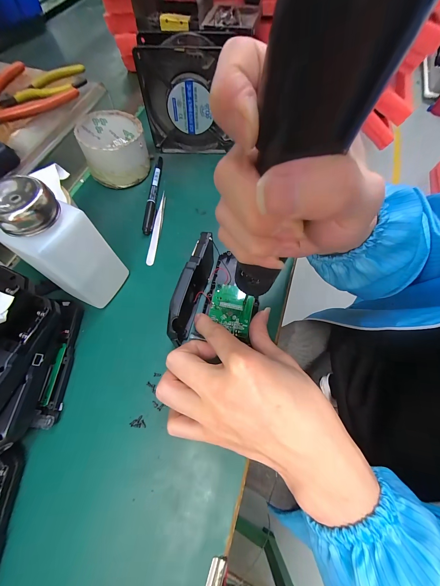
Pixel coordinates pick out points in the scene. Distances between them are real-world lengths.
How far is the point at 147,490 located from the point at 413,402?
0.29m

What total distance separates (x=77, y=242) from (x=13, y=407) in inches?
5.40

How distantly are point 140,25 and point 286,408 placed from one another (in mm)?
490

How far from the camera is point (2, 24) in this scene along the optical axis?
19.01 inches

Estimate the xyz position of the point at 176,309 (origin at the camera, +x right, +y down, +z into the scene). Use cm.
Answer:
(-3.6, 1.4, 19.2)

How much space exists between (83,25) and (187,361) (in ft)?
2.91

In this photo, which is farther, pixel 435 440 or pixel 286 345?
pixel 286 345

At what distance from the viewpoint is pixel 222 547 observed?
17.8 cm

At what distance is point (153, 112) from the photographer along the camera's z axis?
0.31 metres

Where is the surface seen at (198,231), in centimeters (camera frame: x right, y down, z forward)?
(-2.9, -8.1, 30.4)

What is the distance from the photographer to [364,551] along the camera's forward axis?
142 millimetres

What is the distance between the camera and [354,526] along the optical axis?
0.477 ft

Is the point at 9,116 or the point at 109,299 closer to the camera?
the point at 109,299

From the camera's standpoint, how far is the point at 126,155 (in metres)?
0.29

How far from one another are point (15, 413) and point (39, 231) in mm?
142

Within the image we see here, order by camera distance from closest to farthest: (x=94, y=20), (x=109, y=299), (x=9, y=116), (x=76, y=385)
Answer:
(x=76, y=385) → (x=109, y=299) → (x=9, y=116) → (x=94, y=20)

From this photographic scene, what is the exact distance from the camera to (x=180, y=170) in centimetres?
34.7

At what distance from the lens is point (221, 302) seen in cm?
25.0

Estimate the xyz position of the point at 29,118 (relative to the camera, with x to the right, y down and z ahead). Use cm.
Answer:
(-23.4, -21.5, 28.7)

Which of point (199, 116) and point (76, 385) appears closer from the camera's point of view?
point (76, 385)

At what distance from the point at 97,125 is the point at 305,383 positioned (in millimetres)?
397

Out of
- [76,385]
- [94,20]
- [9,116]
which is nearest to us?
[76,385]

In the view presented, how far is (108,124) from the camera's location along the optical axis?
31.9 cm
